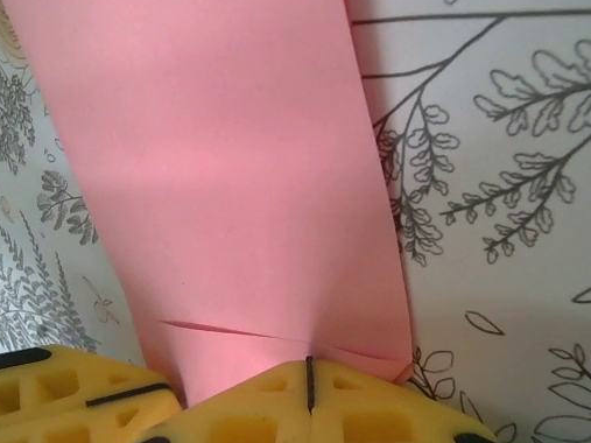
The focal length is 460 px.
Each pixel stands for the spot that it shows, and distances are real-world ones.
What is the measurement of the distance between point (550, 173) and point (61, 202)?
147 millimetres

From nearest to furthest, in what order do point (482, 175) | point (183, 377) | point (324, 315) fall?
point (482, 175)
point (324, 315)
point (183, 377)

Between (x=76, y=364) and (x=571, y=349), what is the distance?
0.125 metres

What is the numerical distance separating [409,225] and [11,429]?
4.17 inches

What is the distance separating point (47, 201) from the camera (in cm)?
16.0

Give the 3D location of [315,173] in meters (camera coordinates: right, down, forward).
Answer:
(0.003, -0.008, 0.077)

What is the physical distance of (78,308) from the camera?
171 mm

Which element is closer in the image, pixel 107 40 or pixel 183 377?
pixel 107 40

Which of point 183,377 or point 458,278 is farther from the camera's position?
point 183,377

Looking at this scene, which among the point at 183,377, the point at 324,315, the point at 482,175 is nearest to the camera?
the point at 482,175

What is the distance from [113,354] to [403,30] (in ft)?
0.486

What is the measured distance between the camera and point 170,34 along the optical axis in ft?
0.287

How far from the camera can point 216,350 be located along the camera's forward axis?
0.116 m

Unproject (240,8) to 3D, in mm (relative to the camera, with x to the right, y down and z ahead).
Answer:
(-9, -35, 74)

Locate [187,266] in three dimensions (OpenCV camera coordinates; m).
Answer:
(-0.026, 0.011, 0.112)

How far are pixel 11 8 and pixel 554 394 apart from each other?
0.512 ft

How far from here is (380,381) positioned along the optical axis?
3.11 inches

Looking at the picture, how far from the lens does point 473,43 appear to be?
0.184 ft

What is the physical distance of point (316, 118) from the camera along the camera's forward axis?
0.073 metres

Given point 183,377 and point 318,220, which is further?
point 183,377

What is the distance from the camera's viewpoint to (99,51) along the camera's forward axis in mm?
106

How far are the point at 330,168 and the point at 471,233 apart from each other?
0.024 m

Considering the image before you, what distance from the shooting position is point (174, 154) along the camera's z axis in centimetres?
10.0
